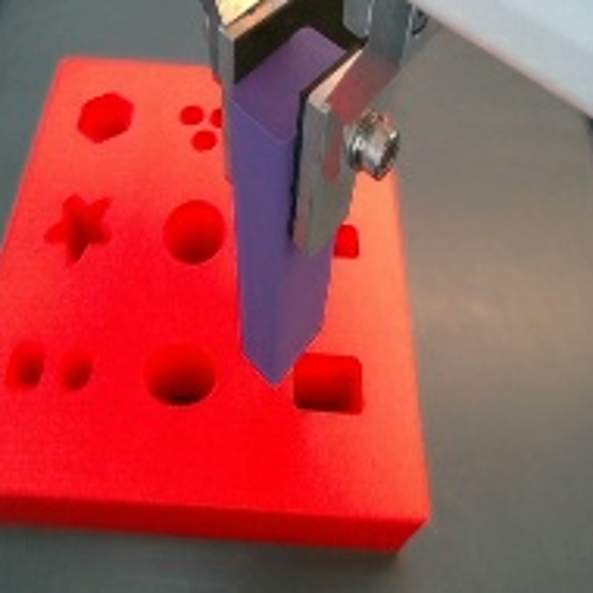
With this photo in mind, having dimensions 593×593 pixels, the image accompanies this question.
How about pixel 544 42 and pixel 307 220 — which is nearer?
pixel 544 42

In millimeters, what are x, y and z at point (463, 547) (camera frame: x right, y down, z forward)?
(90, 103, 275)

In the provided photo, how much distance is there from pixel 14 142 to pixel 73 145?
3.84 inches

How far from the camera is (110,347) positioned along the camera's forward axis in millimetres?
244

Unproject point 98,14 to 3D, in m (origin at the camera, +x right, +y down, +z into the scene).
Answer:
(-0.182, -0.195, 0.430)

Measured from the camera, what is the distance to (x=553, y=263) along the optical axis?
1.199 feet

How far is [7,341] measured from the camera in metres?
0.24

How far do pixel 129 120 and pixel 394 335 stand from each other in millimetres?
207

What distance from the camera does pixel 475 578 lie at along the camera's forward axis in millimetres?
269

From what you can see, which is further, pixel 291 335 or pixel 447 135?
pixel 447 135

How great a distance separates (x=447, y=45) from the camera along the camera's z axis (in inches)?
18.18

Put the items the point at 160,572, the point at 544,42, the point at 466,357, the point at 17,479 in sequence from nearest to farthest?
the point at 544,42 < the point at 17,479 < the point at 160,572 < the point at 466,357

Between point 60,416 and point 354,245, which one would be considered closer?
point 60,416

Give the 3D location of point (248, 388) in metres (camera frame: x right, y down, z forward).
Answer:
(-0.024, 0.035, 0.244)

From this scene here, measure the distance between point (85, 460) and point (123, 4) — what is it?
0.35m

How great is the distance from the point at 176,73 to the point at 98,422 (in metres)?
0.20

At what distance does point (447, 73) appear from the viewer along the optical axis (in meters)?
0.44

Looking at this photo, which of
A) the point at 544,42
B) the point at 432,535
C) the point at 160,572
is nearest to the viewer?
the point at 544,42

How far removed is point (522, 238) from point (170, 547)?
29.2 centimetres

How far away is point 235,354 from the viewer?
251mm

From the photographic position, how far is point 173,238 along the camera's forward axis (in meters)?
0.29

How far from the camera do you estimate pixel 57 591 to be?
0.24m

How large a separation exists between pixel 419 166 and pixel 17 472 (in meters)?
0.32
